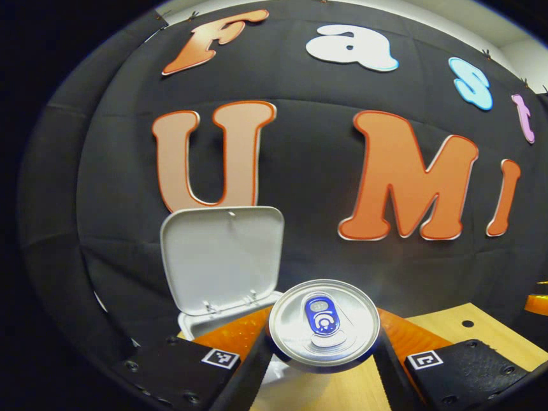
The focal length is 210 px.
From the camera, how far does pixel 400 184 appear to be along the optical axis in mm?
461

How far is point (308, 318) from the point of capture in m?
0.104

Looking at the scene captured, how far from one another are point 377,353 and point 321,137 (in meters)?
0.481

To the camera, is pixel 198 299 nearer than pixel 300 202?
Yes

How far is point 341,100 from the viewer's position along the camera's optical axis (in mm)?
441

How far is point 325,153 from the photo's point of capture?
0.466 meters

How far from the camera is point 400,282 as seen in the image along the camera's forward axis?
0.505m

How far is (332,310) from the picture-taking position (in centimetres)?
10.4

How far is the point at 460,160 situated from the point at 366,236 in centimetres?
43.4

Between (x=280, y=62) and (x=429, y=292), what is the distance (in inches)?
38.41

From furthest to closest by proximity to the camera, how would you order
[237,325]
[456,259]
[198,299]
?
[456,259]
[198,299]
[237,325]

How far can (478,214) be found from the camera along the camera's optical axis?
1.524 feet

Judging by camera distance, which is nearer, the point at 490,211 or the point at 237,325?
the point at 237,325

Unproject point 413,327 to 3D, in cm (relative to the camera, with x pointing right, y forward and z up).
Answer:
(7.7, 7.9, -8.4)

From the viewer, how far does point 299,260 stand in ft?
1.605

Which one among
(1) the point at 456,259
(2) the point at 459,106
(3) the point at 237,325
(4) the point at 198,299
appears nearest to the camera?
(3) the point at 237,325

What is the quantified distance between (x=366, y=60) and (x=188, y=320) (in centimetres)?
83.7

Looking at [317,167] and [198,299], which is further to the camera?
[317,167]

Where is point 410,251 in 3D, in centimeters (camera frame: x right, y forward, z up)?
(39.9, 49.5, -15.8)

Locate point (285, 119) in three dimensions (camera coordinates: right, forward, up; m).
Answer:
(0.017, 0.448, 0.232)

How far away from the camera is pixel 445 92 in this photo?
40.3cm

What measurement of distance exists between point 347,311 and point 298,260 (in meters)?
0.393

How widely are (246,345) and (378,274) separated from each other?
0.542 metres
